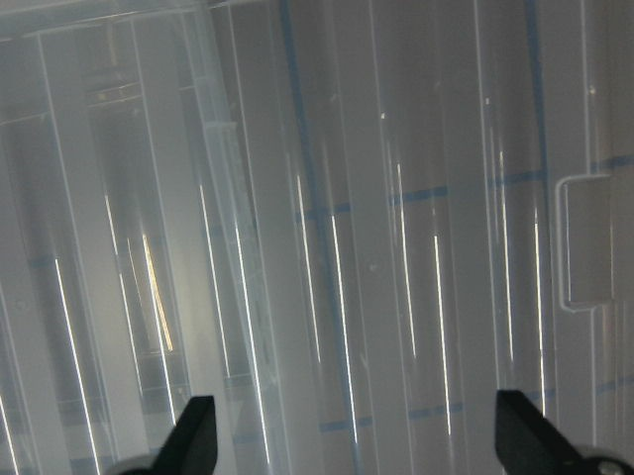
Prompt: Camera-to-point at <290, 420> range?
Response: about 51.7 cm

Prompt: Can you estimate how far the point at <616, 20> is from the point at <376, 197>?
Response: about 28.9 cm

Prompt: How much distance separates the camera from the point at <295, 94>?
Response: about 46.3 cm

Prompt: Judging by depth only, is the point at <616, 20> nearer to the viewer than the point at <116, 422>? True or false?
Response: true

Prompt: The point at <150, 400> — depth?
Response: about 51.0 cm

